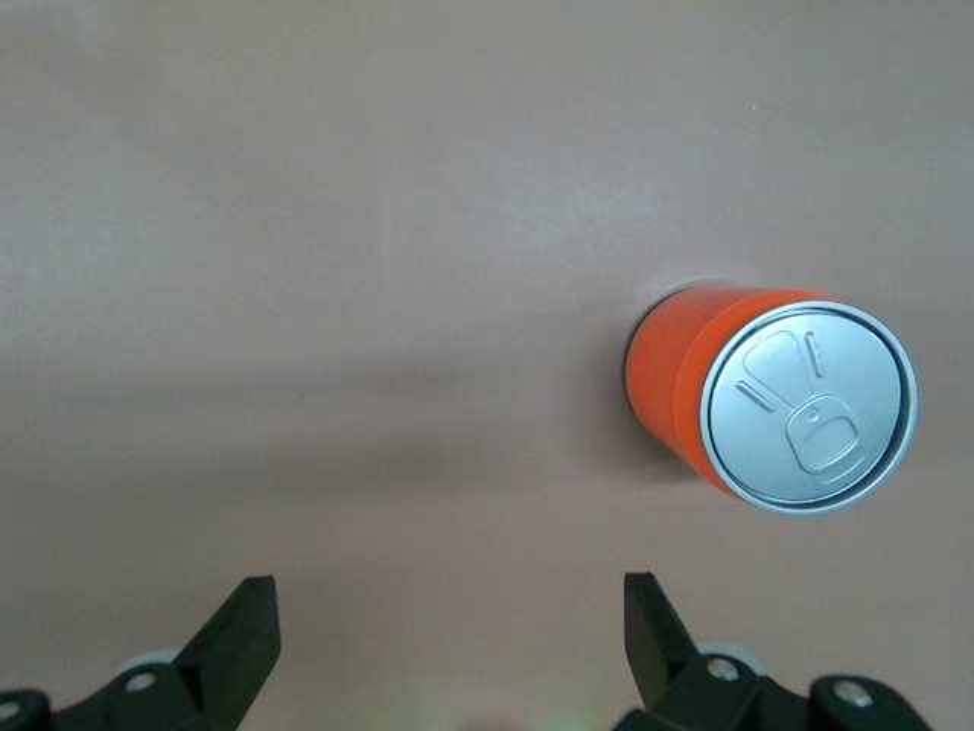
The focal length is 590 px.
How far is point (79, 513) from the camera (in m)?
0.661
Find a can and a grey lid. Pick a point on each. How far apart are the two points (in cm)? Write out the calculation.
Can: at (779, 392), depth ≈ 43.8 cm
Grey lid: at (810, 392), depth ≈ 43.7 cm
Difference in the image plane ≈ 2.3 cm
Depth difference = 43.8 - 43.7 = 0.1 cm
Straight-line distance = sqrt(difference in the image plane^2 + depth difference^2) = sqrt(2.3^2 + 0.1^2) = 2.3 cm
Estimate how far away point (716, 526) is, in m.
0.668
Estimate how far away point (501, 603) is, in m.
0.681
